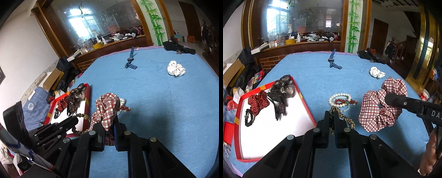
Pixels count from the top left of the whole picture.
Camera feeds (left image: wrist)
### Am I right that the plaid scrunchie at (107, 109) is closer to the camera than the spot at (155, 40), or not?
Yes

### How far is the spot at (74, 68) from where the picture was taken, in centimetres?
137.9

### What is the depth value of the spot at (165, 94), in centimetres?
22.8

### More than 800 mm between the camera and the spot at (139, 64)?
No

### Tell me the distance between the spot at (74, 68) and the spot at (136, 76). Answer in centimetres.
131.7

